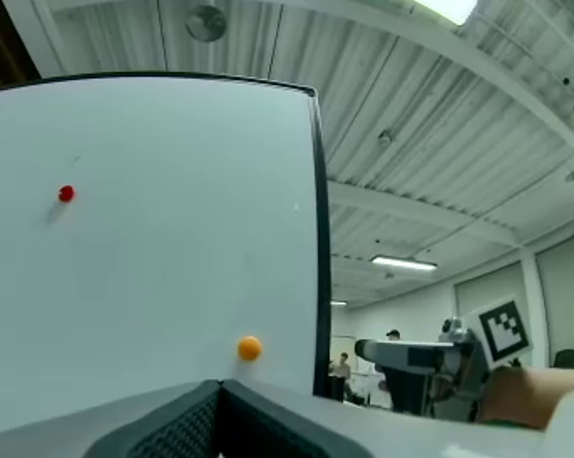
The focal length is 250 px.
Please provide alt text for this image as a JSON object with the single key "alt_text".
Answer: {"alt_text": "Wide-angle view from a gripper facing a whiteboard in a spacious room with a white corrugated ceiling"}
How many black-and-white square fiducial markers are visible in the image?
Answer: One marker
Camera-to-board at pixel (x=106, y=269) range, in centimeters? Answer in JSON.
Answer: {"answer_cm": 27.4}
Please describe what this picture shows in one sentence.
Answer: The picture shows a dark-framed whiteboard with a red and an orange round object on it, seen from a gripper's camera in a large room with a white corrugated ceiling, with people and equipment in the background.
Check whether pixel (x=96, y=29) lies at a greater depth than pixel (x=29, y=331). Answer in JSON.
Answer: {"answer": true}
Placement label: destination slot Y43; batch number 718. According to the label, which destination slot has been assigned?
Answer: The assigned destination slot is Y43.
